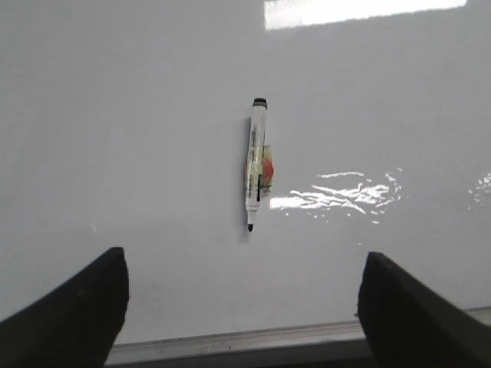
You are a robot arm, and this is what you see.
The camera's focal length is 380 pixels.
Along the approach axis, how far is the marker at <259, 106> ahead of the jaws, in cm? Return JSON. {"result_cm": 28.3}
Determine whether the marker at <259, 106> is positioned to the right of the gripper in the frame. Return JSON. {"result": true}
